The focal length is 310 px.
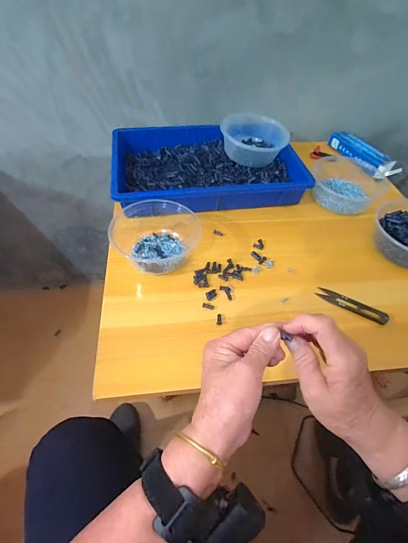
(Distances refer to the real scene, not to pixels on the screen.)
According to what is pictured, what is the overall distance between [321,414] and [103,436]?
1.058ft

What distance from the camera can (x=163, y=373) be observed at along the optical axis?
1.281 ft

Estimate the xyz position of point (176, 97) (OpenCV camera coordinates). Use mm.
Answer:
(-61, -388, 682)

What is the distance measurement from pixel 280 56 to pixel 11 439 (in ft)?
3.56

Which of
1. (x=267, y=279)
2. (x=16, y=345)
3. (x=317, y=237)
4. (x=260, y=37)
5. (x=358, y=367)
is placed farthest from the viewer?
(x=16, y=345)

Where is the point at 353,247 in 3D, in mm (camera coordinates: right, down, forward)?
(266, -43, 543)

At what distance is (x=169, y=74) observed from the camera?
0.65 meters

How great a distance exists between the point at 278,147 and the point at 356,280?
13.24 inches

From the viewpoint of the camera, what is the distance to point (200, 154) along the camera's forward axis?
676 mm

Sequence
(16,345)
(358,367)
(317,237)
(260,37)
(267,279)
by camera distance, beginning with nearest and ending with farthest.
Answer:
(358,367) → (267,279) → (317,237) → (260,37) → (16,345)

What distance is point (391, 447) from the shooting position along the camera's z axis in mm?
249

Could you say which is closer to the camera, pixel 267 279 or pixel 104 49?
pixel 267 279

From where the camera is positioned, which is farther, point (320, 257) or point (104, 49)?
point (104, 49)

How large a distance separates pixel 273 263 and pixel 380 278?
6.79 inches

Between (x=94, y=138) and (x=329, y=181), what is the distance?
54.8 centimetres

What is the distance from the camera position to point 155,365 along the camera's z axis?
392 mm

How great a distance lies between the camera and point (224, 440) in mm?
241

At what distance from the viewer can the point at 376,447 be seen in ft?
0.83

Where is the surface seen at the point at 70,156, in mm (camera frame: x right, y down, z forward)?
(-331, -287, 761)

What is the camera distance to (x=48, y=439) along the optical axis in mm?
407

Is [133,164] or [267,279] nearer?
[267,279]

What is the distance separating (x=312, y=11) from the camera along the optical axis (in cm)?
57.1

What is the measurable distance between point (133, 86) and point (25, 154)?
32.4 cm
